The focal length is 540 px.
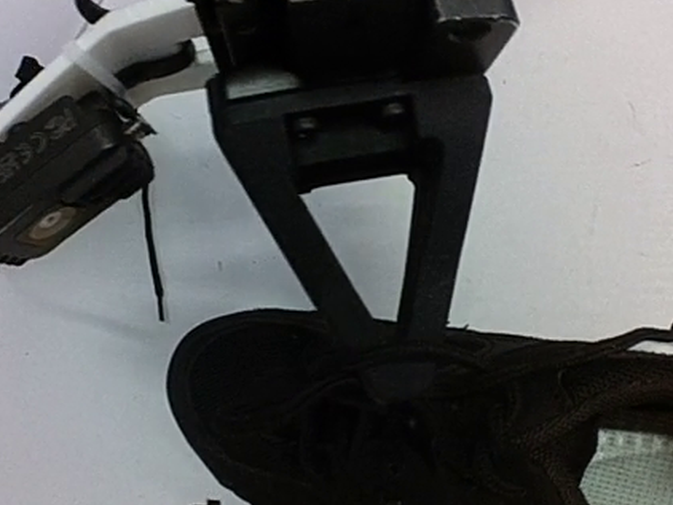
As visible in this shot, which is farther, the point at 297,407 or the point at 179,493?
the point at 179,493

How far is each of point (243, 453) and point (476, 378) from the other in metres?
0.100

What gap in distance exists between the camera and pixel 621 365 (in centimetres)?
12.7

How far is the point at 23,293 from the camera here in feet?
1.307

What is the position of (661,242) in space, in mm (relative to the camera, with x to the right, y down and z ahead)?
(149, -4, 219)

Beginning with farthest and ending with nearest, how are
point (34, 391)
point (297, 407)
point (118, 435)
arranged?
1. point (34, 391)
2. point (118, 435)
3. point (297, 407)

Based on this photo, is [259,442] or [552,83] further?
[552,83]

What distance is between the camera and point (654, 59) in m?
0.254

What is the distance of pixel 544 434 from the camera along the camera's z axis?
118 millimetres

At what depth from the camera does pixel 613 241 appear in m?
0.229

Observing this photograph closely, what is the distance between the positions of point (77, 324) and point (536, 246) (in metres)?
0.304

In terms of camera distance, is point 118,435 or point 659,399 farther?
point 118,435

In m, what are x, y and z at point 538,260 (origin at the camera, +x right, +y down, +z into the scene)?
(0.094, 0.004, 0.242)

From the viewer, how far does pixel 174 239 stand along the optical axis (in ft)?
1.128

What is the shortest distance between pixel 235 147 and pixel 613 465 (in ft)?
0.504

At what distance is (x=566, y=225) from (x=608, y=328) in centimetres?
5.4

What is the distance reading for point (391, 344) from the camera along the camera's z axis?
130 millimetres

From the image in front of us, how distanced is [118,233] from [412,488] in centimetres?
29.9

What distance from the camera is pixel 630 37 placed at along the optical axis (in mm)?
266

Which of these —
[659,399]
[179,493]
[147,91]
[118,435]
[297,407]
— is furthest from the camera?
[118,435]

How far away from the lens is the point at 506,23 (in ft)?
0.326

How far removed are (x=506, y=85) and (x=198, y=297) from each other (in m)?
0.218

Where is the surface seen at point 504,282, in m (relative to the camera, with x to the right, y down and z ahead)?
(0.078, 0.014, 0.244)
